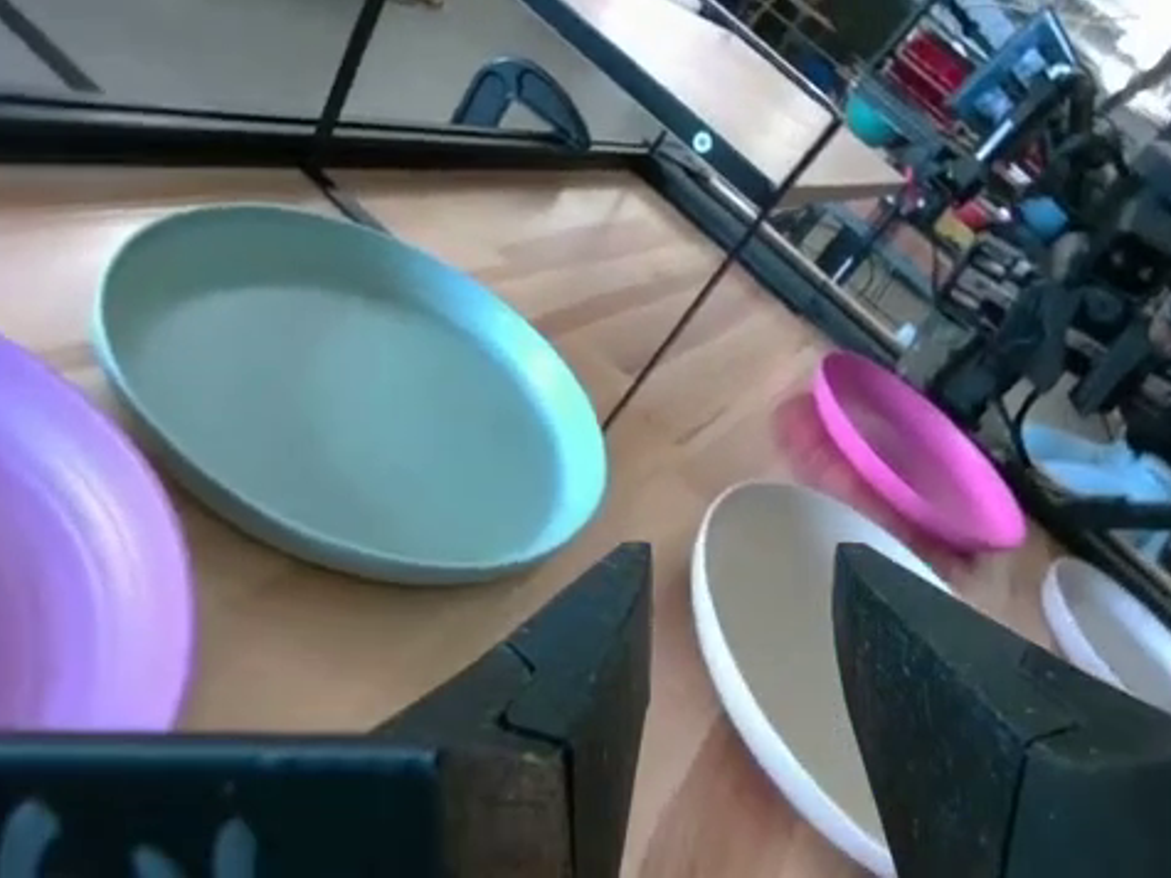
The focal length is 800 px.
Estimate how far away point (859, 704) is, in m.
0.094
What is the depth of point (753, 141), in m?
0.335
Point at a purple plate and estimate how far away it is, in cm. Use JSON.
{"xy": [38, 570], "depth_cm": 18.1}
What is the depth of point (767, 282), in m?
0.752
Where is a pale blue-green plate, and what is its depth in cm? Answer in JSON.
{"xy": [361, 408], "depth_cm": 30.1}
